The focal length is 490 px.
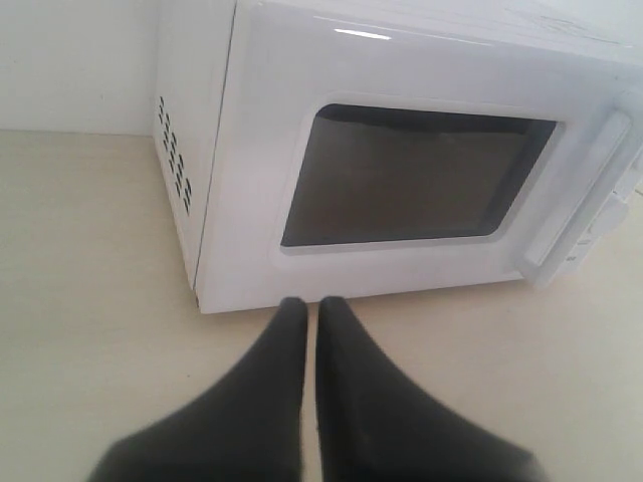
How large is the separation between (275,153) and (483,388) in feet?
0.836

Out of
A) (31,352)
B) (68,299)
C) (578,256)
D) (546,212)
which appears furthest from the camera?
(578,256)

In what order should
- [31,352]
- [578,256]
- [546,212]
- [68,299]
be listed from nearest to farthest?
[31,352]
[68,299]
[546,212]
[578,256]

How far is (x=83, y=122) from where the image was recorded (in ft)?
1.851

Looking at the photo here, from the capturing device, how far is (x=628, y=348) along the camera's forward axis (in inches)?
19.34

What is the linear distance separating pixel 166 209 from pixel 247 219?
0.184m

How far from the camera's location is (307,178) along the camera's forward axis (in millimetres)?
330

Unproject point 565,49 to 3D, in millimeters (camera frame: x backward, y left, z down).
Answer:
(-335, -164, -113)

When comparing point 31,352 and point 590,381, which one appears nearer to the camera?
point 31,352

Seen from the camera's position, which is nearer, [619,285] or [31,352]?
[31,352]

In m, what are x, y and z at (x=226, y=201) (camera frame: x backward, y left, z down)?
(-0.315, 0.059, -0.011)

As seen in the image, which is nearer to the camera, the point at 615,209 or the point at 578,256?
the point at 615,209

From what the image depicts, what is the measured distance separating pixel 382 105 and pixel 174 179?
221 mm

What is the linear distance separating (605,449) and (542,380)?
6.5 centimetres

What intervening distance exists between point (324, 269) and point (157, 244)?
0.157 m

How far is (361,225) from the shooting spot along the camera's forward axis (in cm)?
37.7

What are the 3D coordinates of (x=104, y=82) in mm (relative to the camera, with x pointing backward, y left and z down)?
(-545, 235, -149)

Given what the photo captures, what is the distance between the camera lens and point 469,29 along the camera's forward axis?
316 mm

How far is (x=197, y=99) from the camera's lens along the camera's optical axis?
354mm

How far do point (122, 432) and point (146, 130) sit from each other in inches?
15.18

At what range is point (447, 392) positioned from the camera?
0.387 metres

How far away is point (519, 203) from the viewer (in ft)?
1.398

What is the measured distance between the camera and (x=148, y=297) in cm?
38.7
